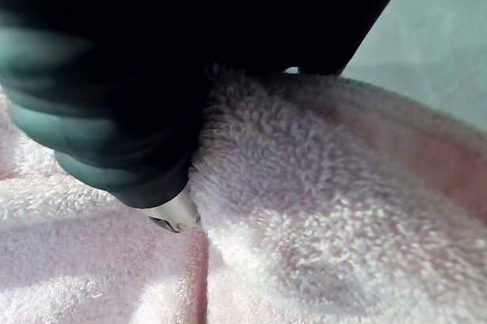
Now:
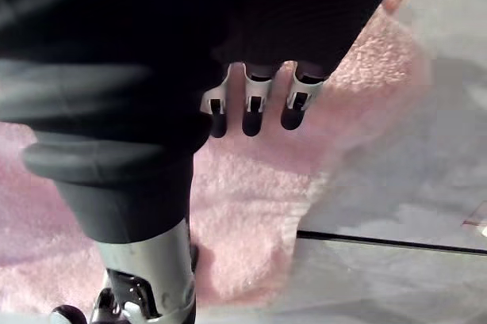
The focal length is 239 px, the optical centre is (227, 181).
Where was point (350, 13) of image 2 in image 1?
on the gripper
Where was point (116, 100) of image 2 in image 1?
on the gripper
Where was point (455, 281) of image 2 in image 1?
out of view
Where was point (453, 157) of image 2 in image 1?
out of view
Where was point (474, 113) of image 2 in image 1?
out of view
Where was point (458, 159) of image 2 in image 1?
out of view
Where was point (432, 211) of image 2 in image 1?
out of view
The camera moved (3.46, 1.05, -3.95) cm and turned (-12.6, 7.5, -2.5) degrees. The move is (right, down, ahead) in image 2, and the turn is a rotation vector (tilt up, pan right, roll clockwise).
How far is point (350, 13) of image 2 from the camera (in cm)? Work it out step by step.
In image 1: it moves with the camera, so can't triangulate
Depth by eye ≈ 5.9 cm
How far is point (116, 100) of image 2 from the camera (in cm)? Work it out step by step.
In image 1: it moves with the camera, so can't triangulate
Depth by eye ≈ 5.1 cm
